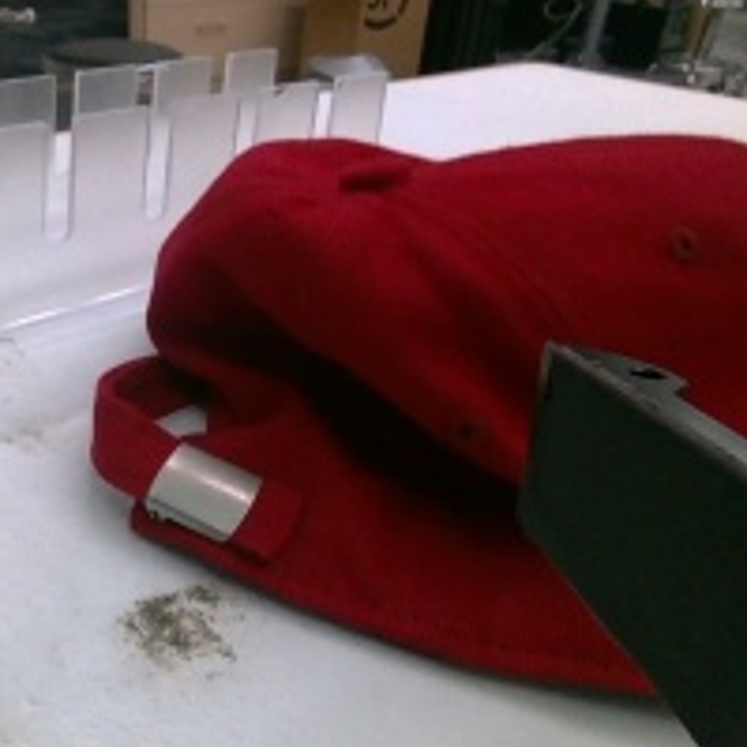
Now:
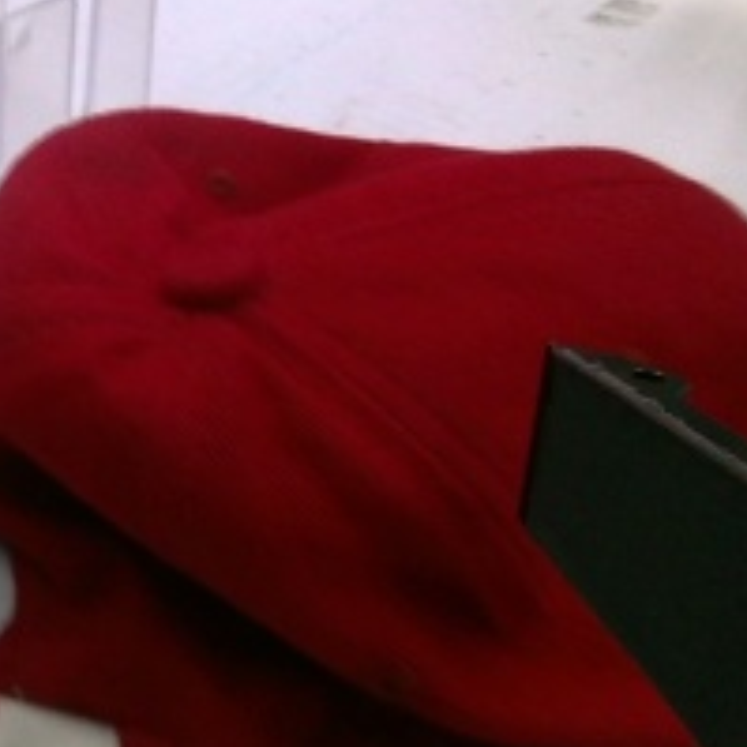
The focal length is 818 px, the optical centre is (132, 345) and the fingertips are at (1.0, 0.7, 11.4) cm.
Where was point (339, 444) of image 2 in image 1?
[441, 255]
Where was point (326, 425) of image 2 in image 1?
[433, 244]
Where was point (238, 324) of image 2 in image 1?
[383, 197]
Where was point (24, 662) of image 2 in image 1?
[205, 448]
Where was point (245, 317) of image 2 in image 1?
[391, 193]
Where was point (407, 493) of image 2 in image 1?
[489, 286]
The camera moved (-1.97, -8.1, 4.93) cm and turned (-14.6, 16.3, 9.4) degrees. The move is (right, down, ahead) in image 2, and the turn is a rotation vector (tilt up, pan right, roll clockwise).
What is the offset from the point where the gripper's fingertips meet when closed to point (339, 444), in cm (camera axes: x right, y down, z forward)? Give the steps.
Match in image 1: (441, 255)
Lens distortion: small
With the camera's turn undone = (441, 255) rotated by (14.6, -16.3, -9.4) degrees = (171, 13)
Disparity in y = 13 - 444 = -431 px
Pixels from centre = 13 - 345 = -332 px
Depth = (focal length · move down - pixels from centre · move ahead) / disparity = (818 · (-8.1) - (-332) · 4.93) / (-431) = (-6625.8 - (-1636.76)) / (-431) = -4989.04 / (-431) = 11.6 cm
Right of the camera = (x - centre x) · depth / focal length = (339 - 132) · 11.6 / 818 = 2.9 cm
Down from the camera = (y - centre y) · depth / focal length = (444 - 345) · 11.6 / 818 = 1.4 cm
Offset = (right, down, depth) - fingertips = (2.9, 1.4, 11.6) - (1.0, 0.7, 11.4) = (1.9, 0.7, 0.2) cm
Would the fingertips close on that exact spot? yes
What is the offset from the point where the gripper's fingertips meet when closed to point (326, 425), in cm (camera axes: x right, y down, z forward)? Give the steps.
Match in image 1: (433, 244)
Lens distortion: small
With the camera's turn undone = (433, 244) rotated by (14.6, -16.3, -9.4) degrees = (162, 2)
Disparity in y = 2 - 425 = -423 px
Pixels from centre = 2 - 345 = -343 px
Depth = (focal length · move down - pixels from centre · move ahead) / disparity = (818 · (-8.1) - (-343) · 4.93) / (-423) = (-6625.8 - (-1690.99)) / (-423) = -4934.81 / (-423) = 11.7 cm
Right of the camera = (x - centre x) · depth / focal length = (326 - 132) · 11.7 / 818 = 2.8 cm
Down from the camera = (y - centre y) · depth / focal length = (425 - 345) · 11.7 / 818 = 1.1 cm
Offset = (right, down, depth) - fingertips = (2.8, 1.1, 11.7) - (1.0, 0.7, 11.4) = (1.8, 0.4, 0.3) cm
Would the fingertips close on that exact spot? yes
